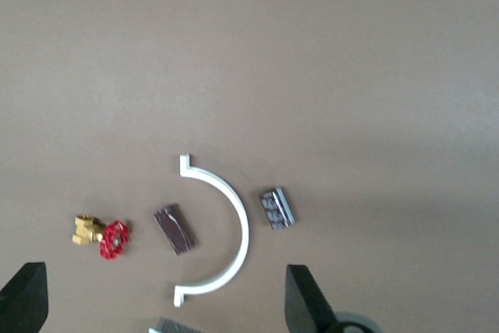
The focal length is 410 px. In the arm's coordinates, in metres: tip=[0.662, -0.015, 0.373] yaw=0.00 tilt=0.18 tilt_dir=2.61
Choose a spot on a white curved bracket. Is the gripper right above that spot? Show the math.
White curved bracket: at (186, 171)
Going straight down, the gripper lands at: (229, 180)
Offset right in the image ≈ -0.053 m
Offset up in the image ≈ 0.016 m
Image right, in the arm's axes = (cos(yaw), sin(yaw)) = (cos(0.00), sin(0.00)) = (1.000, 0.000)
Image up, in the arm's axes = (-sin(yaw), cos(yaw)) = (0.000, 1.000)
Move = offset right × image right + offset up × image up = -0.053 × (1.000, 0.000) + 0.016 × (0.000, 1.000) = (-0.053, 0.016) m
Target = tip + move = (0.662, -0.015) + (-0.053, 0.016) = (0.609, 0.001) m
Length of the move = √((-0.053)² + 0.016²) = 0.055 m
Lined up (within 0.02 m)? 0.055 ≥ 0.02, so no
